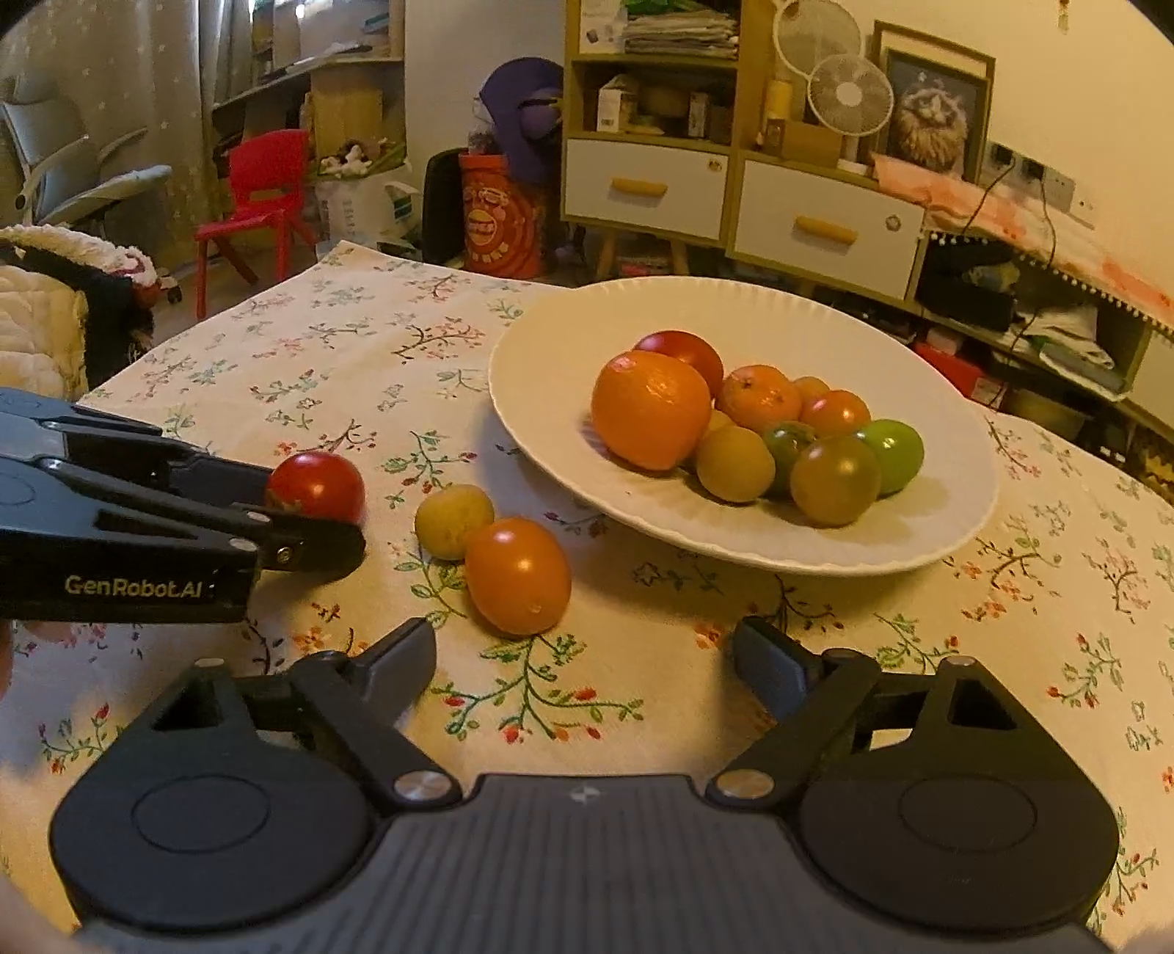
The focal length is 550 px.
If the camera were pointing due south, would the orange tomato located at x=515, y=564 be west or east of the red tomato located at x=315, y=481? West.
To retreat from the red tomato located at x=315, y=481, should a gripper at the image's centre head right or left in the picture? Right.
